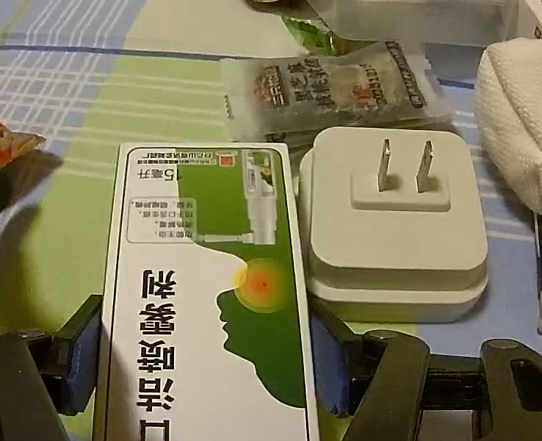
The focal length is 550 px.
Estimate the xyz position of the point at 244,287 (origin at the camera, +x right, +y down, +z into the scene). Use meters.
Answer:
(-0.006, 0.016, 0.129)

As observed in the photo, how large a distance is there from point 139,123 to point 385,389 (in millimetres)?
181

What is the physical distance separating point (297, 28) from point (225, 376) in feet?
0.56

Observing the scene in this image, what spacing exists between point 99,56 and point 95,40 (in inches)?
0.55

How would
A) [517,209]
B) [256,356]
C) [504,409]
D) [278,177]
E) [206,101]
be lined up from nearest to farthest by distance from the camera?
[504,409], [256,356], [278,177], [517,209], [206,101]

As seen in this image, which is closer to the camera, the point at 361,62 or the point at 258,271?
the point at 258,271

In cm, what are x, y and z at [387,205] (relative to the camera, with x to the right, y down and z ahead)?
(3.7, -0.4, 17.3)

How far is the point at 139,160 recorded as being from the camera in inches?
5.76

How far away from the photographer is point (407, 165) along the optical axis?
0.18m

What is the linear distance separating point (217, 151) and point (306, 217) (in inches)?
1.66

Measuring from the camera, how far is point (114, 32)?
267mm

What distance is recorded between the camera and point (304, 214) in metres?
0.18

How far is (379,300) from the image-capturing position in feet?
0.55

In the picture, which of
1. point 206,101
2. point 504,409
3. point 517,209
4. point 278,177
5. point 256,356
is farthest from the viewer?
point 206,101

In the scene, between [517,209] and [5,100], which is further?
[5,100]

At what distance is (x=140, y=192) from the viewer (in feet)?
0.46

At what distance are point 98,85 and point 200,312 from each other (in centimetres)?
16.1

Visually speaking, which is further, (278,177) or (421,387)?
(278,177)

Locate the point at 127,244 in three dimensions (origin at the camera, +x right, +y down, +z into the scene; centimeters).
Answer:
(-3.5, 0.6, 13.3)

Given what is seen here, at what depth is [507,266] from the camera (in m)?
0.19

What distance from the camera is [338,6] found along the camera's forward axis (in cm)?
21.8

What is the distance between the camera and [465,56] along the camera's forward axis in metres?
0.24

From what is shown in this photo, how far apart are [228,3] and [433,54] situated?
11.2 cm
